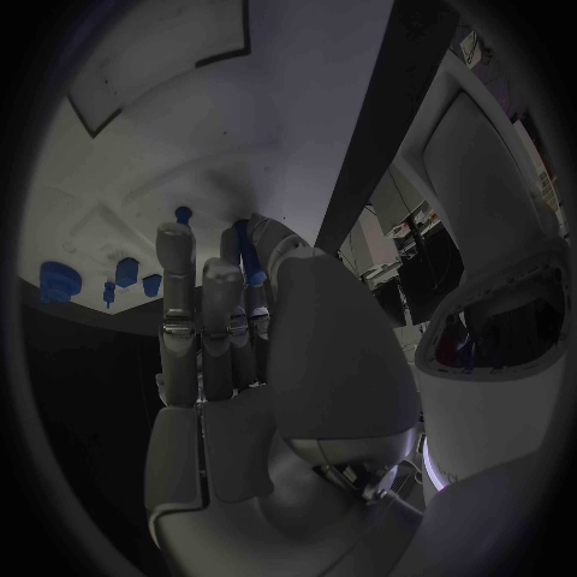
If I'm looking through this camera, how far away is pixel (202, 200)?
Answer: Roughly 95 millimeters.
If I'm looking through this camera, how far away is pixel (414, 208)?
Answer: Roughly 679 millimeters.
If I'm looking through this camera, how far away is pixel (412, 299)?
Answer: Roughly 909 millimeters.
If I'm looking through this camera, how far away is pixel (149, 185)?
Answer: Roughly 72 millimeters.
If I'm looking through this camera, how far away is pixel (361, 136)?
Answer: Roughly 89 millimeters.
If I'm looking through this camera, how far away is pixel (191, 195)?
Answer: Roughly 88 millimeters.
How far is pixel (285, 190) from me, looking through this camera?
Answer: It's about 120 millimeters away.
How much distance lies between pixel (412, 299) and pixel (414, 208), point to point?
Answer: About 504 millimeters, straight-line.
